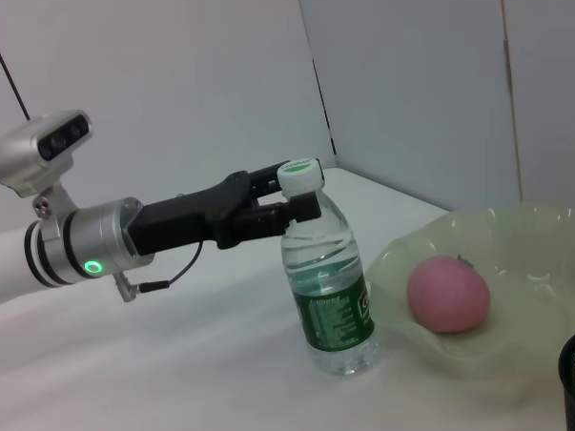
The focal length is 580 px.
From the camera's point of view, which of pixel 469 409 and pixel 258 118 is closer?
pixel 469 409

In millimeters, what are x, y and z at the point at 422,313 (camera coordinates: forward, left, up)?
(475, -111, -80)

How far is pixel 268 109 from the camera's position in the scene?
856mm

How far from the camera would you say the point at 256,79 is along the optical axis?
0.835 meters

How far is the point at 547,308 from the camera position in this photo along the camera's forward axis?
482 mm

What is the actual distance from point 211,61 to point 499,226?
0.458 m

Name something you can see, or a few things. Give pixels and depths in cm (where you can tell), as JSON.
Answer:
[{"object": "green fruit plate", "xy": [520, 237], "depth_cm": 52.7}, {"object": "water bottle", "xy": [329, 281]}, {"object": "pink peach", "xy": [448, 294], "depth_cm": 46.0}]

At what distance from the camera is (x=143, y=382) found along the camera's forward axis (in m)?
0.536

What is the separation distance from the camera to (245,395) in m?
0.484

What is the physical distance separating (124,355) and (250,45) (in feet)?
1.508

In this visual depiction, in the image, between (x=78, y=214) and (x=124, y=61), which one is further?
(x=124, y=61)

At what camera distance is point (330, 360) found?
0.464 meters

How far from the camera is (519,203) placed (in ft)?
1.898

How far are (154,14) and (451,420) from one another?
608 millimetres

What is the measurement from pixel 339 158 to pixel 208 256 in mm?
292

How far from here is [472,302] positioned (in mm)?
460

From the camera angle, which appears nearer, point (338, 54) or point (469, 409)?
point (469, 409)

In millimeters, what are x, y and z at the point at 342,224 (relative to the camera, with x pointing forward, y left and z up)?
(438, -42, -7)
